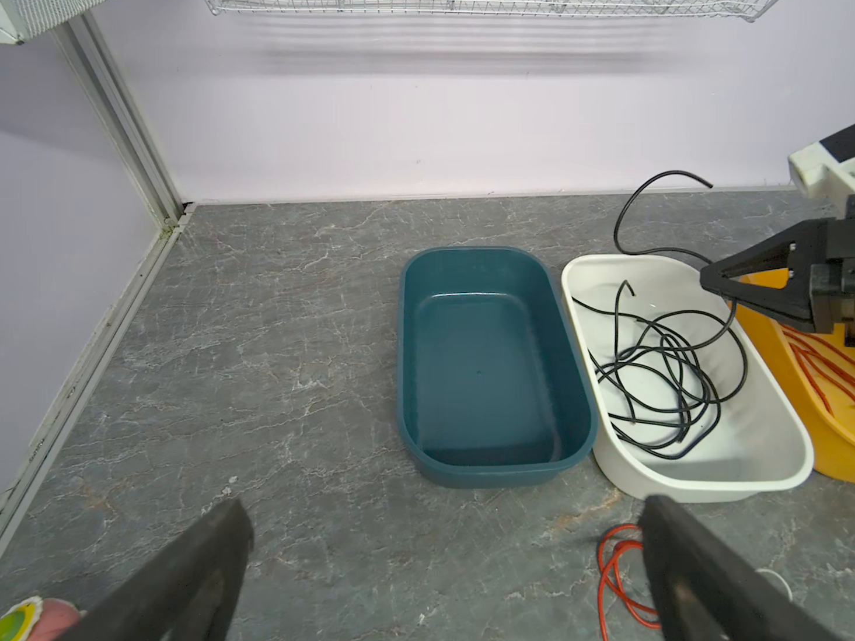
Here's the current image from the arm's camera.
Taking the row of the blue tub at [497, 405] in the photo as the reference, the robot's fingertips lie below it.
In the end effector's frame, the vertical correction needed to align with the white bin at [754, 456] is 18.5 cm down.
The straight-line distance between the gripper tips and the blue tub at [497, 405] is 30.8 cm.
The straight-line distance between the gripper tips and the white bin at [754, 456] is 38.9 cm.
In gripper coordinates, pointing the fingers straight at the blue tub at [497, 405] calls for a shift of 6.4 cm right and 17.6 cm down.
